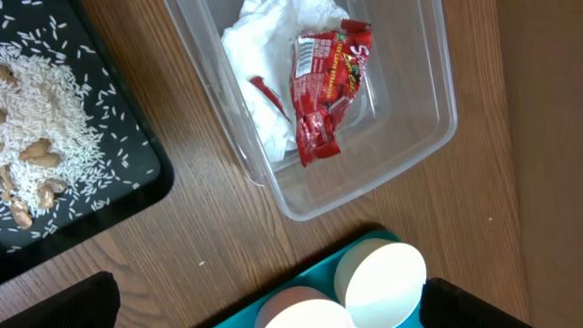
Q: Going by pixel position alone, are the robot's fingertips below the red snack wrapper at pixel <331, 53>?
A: Yes.
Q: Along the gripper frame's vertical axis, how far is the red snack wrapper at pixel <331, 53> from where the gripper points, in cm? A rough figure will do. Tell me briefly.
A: Move 5 cm up.
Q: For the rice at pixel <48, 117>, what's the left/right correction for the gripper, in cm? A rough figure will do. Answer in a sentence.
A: The lateral shift required before the jaws line up with the rice at pixel <48, 117> is 18 cm left.
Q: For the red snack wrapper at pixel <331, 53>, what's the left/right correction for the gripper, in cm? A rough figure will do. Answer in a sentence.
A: The lateral shift required before the jaws line up with the red snack wrapper at pixel <331, 53> is 5 cm right.
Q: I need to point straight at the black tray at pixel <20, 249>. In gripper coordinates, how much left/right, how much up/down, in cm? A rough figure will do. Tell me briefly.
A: Go 22 cm left and 11 cm down.
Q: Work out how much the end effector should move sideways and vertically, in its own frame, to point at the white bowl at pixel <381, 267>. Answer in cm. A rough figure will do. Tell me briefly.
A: Move 13 cm right and 18 cm down.
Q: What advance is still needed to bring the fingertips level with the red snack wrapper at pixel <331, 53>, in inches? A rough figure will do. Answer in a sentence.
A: For the fingertips to be even with the red snack wrapper at pixel <331, 53>, the arm must advance 9 in.
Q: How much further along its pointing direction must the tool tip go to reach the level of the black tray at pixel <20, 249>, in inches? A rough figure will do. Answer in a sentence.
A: Ignoring sideways offset, the black tray at pixel <20, 249> is ahead of the fingertips along the tool axis by 6 in.
